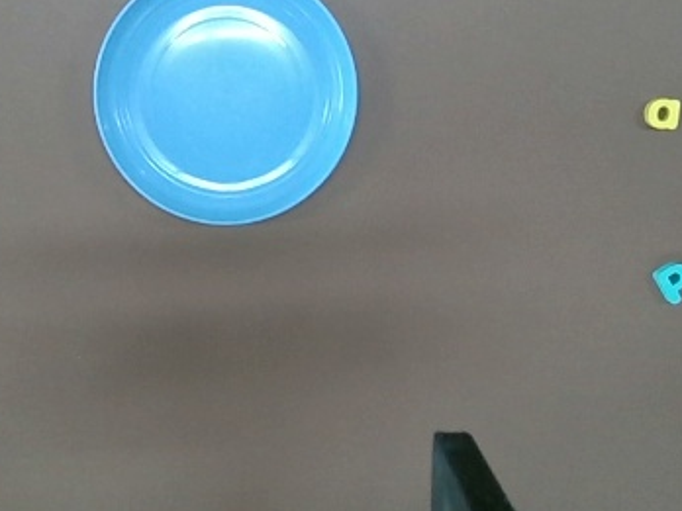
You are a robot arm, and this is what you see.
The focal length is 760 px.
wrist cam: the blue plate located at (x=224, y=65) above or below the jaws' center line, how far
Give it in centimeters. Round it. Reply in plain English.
Roughly 10 cm up.
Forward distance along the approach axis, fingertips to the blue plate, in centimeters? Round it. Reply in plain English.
Roughly 43 cm.
